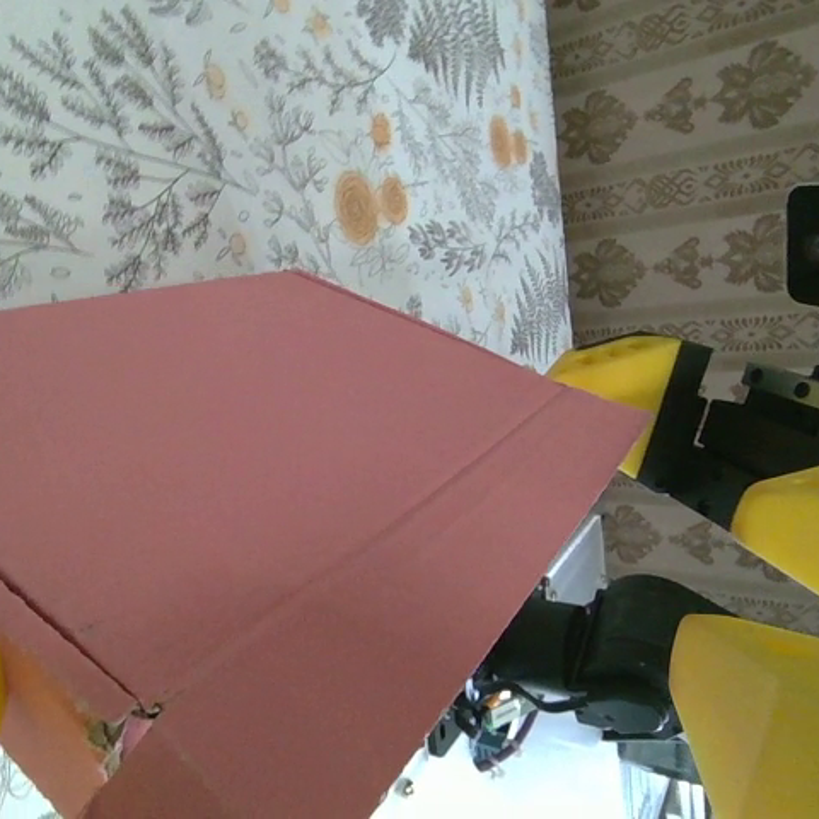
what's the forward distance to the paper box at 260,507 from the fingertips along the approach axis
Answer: 35 millimetres.
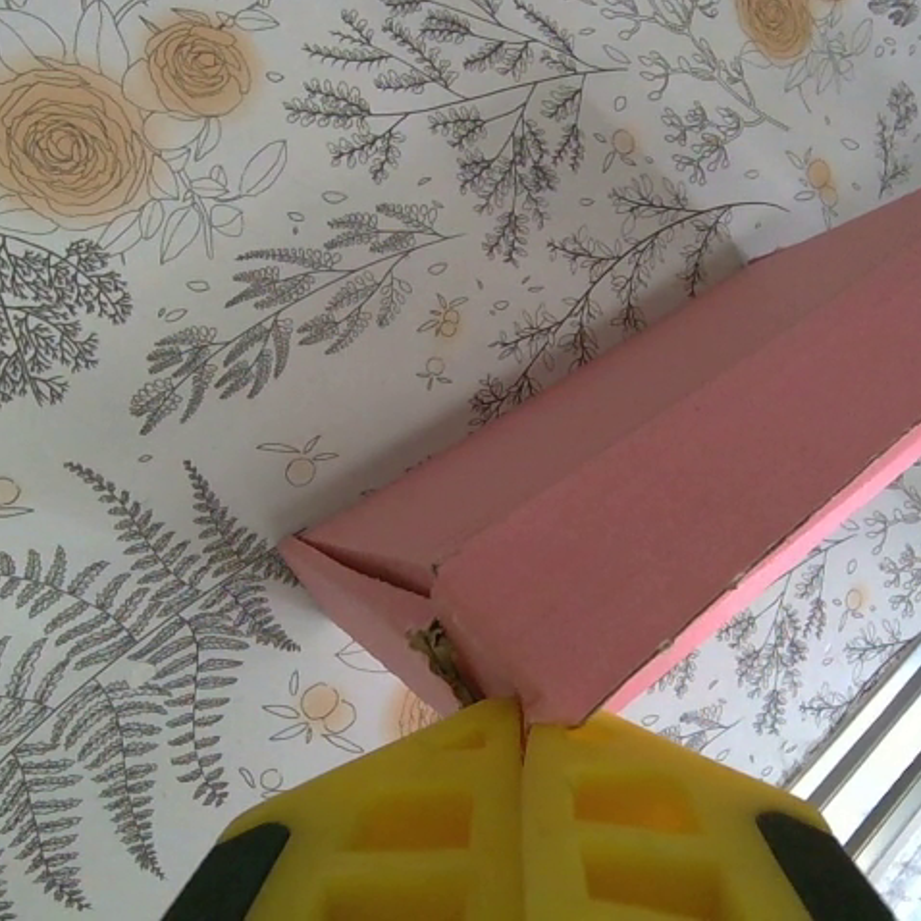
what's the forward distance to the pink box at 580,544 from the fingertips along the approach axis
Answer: 15 millimetres.
